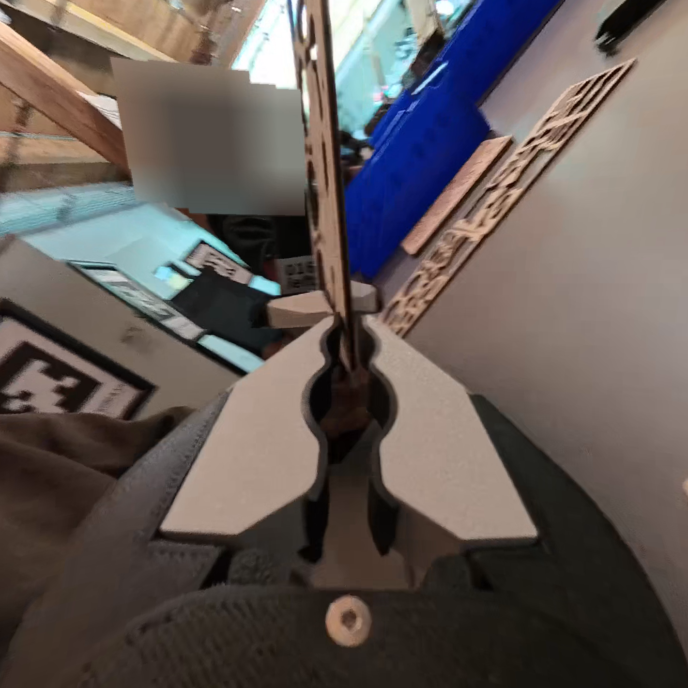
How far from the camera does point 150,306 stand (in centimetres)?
97.2

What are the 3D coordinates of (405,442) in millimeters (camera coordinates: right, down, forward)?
(13, 20, 80)

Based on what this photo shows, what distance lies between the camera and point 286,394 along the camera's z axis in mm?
94

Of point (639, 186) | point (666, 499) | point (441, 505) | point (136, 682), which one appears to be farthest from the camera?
point (639, 186)

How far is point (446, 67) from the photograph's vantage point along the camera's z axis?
1.688 ft

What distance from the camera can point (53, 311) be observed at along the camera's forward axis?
374.6 centimetres

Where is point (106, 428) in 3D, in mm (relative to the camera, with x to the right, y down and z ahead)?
(-263, 95, 439)

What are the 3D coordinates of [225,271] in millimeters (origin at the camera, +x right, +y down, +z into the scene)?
(-553, -340, 1865)

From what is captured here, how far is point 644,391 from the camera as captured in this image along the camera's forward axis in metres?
0.143

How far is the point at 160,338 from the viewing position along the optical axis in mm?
4012

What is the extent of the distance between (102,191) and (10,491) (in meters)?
5.546

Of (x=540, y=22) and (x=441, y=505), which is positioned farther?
(x=540, y=22)

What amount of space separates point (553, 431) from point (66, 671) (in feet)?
0.566

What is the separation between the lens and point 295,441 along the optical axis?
0.265 feet

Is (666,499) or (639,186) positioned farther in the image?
(639,186)

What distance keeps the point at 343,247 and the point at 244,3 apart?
6.509 metres

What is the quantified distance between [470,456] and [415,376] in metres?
0.027

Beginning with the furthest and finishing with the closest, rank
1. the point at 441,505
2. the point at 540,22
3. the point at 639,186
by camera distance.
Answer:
the point at 540,22 → the point at 639,186 → the point at 441,505

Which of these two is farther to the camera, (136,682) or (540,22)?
(540,22)

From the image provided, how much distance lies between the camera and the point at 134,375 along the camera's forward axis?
821 mm

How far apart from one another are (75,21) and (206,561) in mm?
4597

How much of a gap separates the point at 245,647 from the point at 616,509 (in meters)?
0.132

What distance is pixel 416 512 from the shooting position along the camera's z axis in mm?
67
